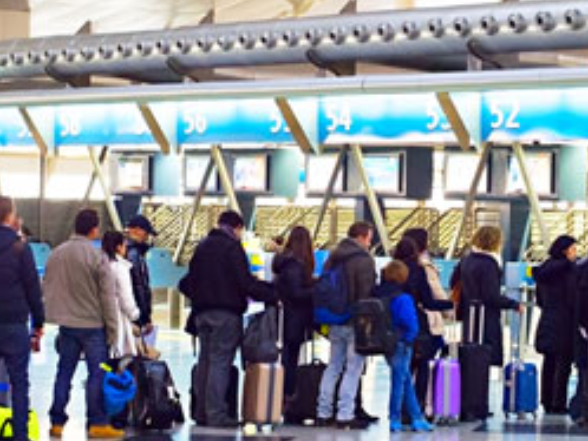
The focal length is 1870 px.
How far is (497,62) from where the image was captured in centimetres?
1943

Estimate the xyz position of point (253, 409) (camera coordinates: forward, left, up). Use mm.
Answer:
(13879, 296, -1396)

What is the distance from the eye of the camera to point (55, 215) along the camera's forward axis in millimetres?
39124

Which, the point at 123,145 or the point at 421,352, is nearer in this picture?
the point at 421,352

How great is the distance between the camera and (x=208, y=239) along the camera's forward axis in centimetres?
1353

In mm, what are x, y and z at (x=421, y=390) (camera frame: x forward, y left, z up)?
(14991, -1022, -1364)

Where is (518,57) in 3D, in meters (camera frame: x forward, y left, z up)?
(19.48, -2.33, 1.70)

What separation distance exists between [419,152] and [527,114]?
15.3 ft

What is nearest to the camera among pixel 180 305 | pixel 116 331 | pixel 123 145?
pixel 116 331

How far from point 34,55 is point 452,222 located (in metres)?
10.1

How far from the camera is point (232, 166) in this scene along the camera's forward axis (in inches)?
1070

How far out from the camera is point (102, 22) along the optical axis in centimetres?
3414

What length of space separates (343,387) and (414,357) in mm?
746

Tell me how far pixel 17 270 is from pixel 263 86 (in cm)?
871

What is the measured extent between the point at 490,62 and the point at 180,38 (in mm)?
3831

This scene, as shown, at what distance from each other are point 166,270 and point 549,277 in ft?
44.9

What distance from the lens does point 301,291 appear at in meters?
14.5

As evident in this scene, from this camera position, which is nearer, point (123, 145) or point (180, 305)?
point (123, 145)

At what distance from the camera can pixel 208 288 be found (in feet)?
44.6

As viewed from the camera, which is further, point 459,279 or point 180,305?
point 180,305

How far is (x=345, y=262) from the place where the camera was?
14245 mm

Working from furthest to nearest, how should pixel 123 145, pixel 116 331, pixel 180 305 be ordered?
pixel 180 305 > pixel 123 145 > pixel 116 331

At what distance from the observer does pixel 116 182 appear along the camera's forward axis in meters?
29.3
